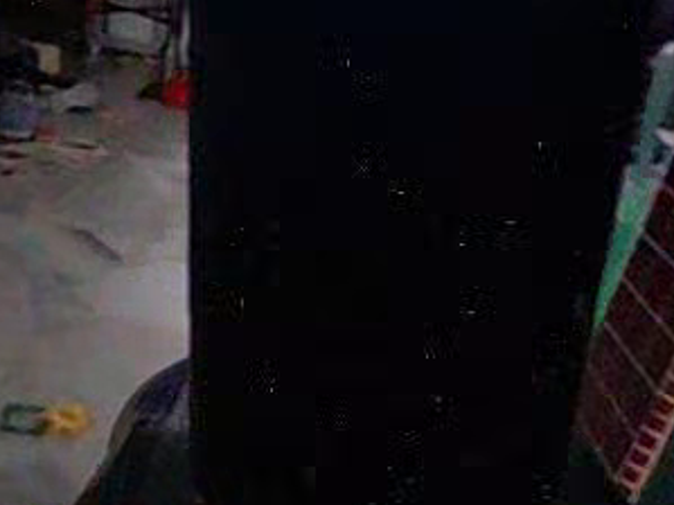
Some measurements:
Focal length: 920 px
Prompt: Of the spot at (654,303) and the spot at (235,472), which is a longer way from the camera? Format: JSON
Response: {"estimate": "spot at (654,303)"}

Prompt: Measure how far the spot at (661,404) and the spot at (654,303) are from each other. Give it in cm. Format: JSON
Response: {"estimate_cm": 9.6}

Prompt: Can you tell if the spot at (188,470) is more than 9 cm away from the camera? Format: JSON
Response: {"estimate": false}

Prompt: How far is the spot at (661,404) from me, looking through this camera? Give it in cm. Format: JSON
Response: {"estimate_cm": 80.3}

